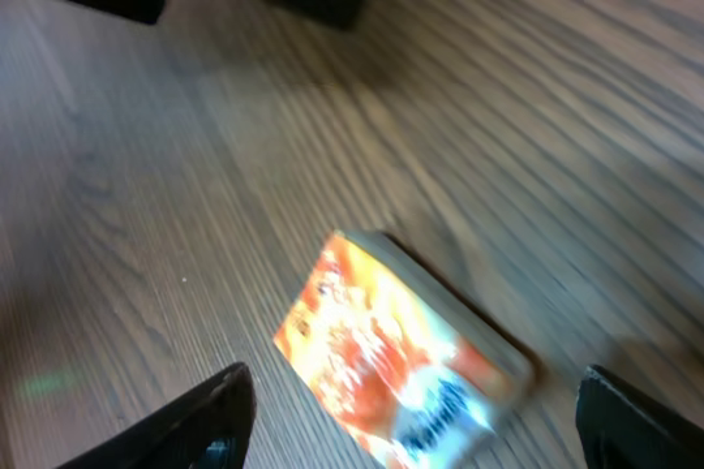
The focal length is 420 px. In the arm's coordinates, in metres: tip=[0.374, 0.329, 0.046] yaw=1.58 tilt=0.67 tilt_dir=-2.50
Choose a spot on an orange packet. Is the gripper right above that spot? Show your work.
Orange packet: pixel (415, 375)
Spot straight below the gripper: (454, 364)
Gap right in the image: about -0.012 m
Gap up in the image: about -0.005 m
Image right, in the arm's axes = (cos(yaw), sin(yaw)) = (cos(1.58), sin(1.58)) = (-0.009, 1.000)
Image up, in the arm's axes = (-sin(yaw), cos(yaw)) = (-1.000, -0.009)
Move = gap right * image right + gap up * image up = -0.012 * (-0.009, 1.000) + (-0.005) * (-1.000, -0.009) = (0.005, -0.012) m
Target = tip + move = (0.374, 0.329) + (0.005, -0.012) = (0.379, 0.317) m
Length of the move = sqrt(0.005^2 + (-0.012)^2) = 0.013 m
Lined up (within 0.02 m)? 0.013 < 0.02, so yes
